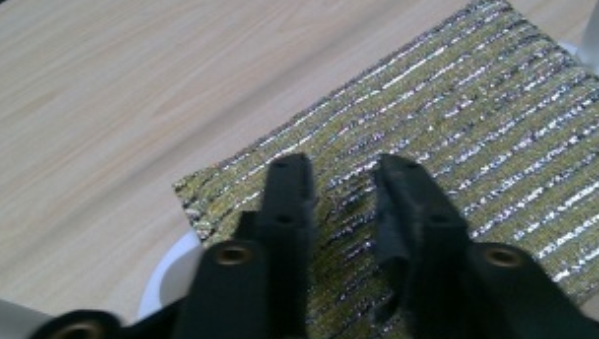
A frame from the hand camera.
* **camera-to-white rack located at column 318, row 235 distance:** not in frame
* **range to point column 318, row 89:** 18 centimeters
